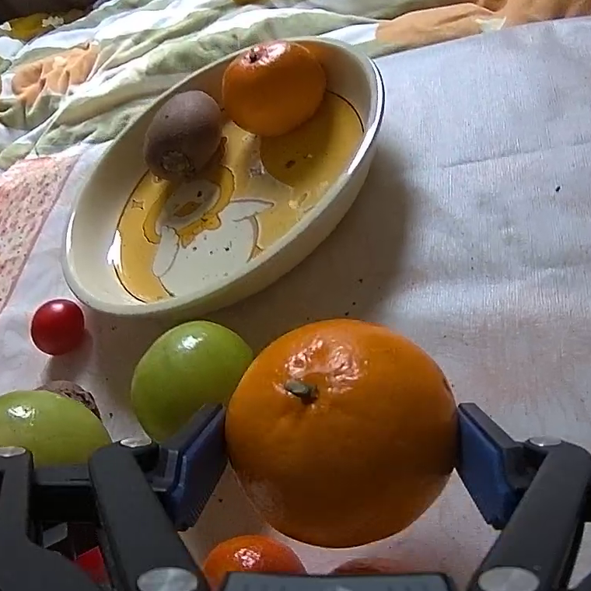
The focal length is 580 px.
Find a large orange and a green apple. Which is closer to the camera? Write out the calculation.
Large orange: at (342, 418), depth ≈ 11.6 cm
Green apple: at (195, 365), depth ≈ 20.4 cm
Depths: 11.6 < 20.4
Closer: large orange
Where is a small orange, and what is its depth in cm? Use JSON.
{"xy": [251, 552], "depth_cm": 16.8}
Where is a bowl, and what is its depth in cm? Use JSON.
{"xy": [148, 246], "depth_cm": 32.3}
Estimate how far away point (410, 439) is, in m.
0.117
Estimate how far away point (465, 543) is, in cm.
17.2
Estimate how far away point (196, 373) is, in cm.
20.2
